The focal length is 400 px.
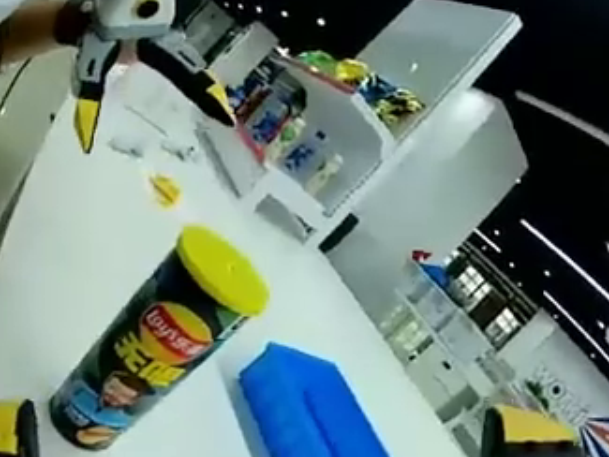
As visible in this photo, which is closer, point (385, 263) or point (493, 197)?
point (385, 263)

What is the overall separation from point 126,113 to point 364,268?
246.9cm

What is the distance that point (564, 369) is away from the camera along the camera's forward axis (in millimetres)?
6771

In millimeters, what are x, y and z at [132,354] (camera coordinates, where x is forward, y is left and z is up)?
(231, 111, -84)

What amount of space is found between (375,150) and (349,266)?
187.9cm

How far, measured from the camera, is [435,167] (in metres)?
3.101

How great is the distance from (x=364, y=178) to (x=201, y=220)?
2.487 ft

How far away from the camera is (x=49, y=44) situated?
0.353m

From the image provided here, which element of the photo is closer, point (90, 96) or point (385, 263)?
point (90, 96)

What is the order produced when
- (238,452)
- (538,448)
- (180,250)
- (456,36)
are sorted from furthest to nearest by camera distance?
(456,36)
(238,452)
(180,250)
(538,448)

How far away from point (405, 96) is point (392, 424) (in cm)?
113.8

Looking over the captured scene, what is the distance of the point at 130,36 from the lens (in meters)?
0.328

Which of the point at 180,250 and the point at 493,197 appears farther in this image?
the point at 493,197

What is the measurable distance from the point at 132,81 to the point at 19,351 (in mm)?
1049

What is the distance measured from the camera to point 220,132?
1.700 metres

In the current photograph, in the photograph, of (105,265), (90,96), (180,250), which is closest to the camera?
(180,250)

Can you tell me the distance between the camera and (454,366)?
2402 millimetres

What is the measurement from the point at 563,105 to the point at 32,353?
358.5cm

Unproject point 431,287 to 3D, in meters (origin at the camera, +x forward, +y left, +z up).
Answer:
(2.852, -0.964, -0.443)

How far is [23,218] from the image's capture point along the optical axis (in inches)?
15.81

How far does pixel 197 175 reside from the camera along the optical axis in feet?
3.881

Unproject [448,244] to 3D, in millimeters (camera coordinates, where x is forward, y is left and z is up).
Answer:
(3690, -1415, -158)

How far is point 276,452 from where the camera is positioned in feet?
1.416
